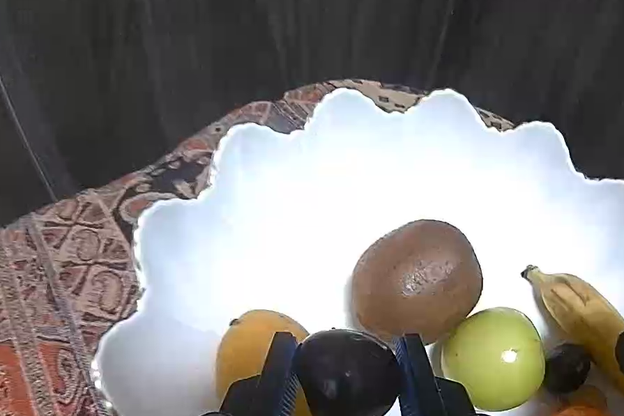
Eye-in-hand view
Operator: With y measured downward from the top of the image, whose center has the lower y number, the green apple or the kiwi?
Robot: the kiwi
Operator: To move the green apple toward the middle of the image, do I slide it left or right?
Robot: left
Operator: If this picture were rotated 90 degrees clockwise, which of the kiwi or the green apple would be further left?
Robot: the green apple
